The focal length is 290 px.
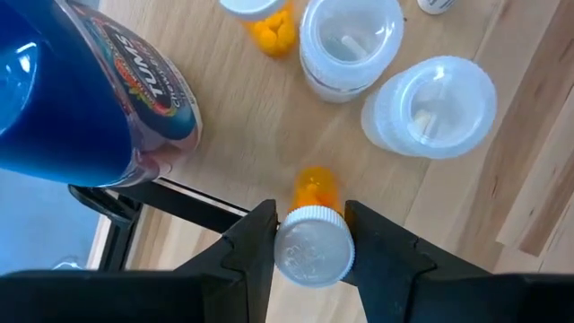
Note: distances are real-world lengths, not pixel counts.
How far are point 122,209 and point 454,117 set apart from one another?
1.042 ft

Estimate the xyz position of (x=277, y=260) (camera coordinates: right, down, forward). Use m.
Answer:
(-0.003, 0.029, 0.088)

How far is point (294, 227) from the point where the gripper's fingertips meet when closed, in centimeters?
2.6

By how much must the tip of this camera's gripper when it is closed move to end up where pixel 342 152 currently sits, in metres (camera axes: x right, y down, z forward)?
(0.018, -0.025, 0.041)

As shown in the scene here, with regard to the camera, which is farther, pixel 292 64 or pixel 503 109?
pixel 503 109

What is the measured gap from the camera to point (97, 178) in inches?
3.70

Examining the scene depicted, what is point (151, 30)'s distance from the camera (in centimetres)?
15.4

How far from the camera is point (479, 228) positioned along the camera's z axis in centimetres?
29.1

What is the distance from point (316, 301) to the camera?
0.318m

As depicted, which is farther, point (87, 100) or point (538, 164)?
point (538, 164)

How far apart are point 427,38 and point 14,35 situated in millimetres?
303

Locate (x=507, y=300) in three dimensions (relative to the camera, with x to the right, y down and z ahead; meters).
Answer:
(0.030, 0.019, 0.039)

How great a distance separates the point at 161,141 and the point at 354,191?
0.315 ft

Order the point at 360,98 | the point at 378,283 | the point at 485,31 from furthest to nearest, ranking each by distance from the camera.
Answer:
the point at 485,31 > the point at 360,98 > the point at 378,283

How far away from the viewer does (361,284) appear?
88mm

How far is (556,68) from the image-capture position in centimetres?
26.9

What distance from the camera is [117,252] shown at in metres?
0.321

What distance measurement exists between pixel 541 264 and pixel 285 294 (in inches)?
10.34

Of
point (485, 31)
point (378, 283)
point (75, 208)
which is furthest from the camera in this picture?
point (75, 208)

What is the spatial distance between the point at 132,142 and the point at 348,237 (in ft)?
0.250

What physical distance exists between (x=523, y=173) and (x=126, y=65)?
341 millimetres

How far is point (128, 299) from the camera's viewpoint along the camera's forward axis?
35 millimetres

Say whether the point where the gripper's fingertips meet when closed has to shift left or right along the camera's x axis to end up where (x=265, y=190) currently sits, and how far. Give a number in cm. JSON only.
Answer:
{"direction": "left", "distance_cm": 2.3}

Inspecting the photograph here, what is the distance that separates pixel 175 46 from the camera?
0.154 meters

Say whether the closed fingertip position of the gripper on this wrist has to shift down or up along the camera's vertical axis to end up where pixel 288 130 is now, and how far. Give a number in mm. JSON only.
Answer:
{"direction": "up", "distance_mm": 36}

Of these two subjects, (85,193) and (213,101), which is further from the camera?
(85,193)

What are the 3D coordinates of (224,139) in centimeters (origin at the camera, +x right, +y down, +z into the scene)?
(-3.5, -1.3, 15.7)
